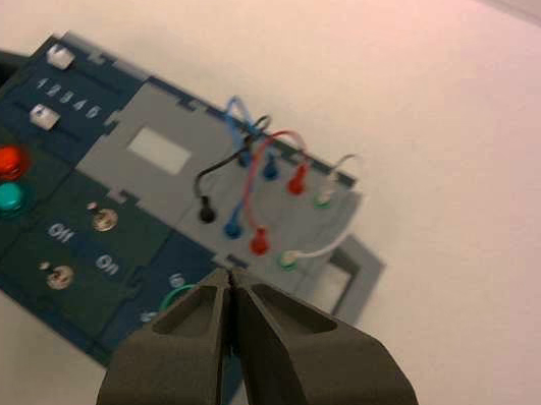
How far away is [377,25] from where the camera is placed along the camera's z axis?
529mm

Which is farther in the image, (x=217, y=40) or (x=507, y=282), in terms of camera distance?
(x=217, y=40)

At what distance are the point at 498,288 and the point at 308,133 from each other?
225 mm

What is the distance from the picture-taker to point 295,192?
34.1 centimetres

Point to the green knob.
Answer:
[168,300]

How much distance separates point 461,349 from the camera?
0.394 metres

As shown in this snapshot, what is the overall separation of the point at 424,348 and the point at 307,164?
0.190 m

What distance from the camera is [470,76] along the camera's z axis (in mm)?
511

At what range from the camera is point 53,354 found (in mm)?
353

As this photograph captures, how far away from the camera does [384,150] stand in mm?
464

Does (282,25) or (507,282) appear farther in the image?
(282,25)

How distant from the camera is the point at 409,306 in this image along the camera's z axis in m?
0.404

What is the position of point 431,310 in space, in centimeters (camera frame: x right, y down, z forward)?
(13.9, 9.6, 40.5)

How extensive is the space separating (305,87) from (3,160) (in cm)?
31.5

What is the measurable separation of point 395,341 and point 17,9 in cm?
56.6

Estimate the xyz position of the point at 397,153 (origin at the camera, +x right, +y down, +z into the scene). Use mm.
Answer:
(126, -50, 465)

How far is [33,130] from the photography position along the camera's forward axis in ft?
1.117

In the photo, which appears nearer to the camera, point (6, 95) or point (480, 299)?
point (6, 95)
